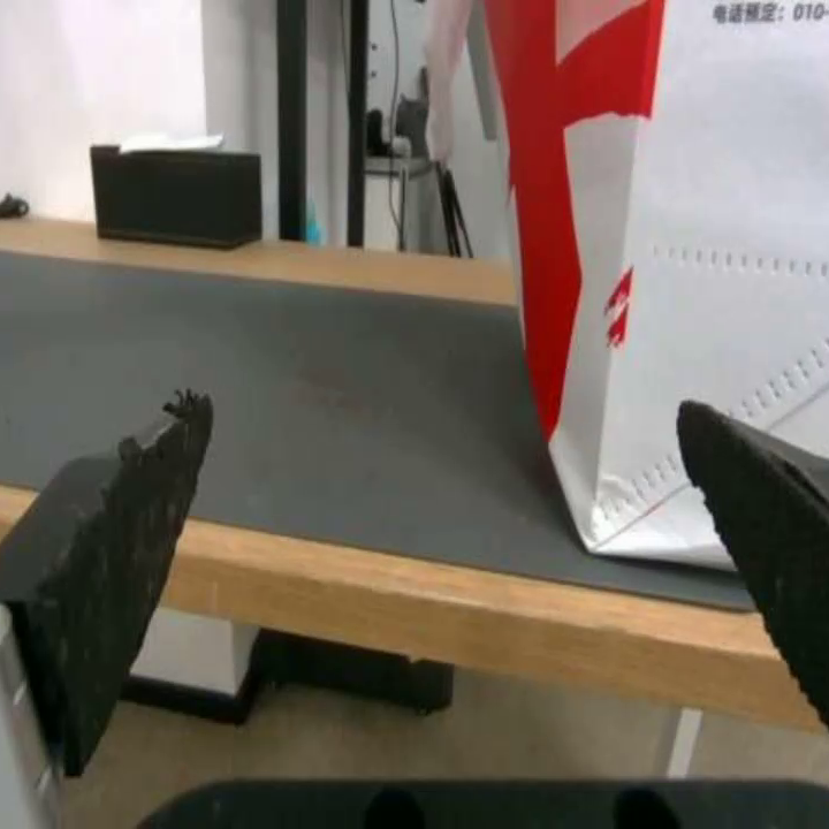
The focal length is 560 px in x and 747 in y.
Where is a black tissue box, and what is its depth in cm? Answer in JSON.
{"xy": [179, 197], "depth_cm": 75.1}
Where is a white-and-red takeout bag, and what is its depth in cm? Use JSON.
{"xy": [728, 170], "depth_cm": 20.9}
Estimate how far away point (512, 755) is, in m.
1.23
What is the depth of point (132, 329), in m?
0.47
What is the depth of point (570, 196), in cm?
23.9
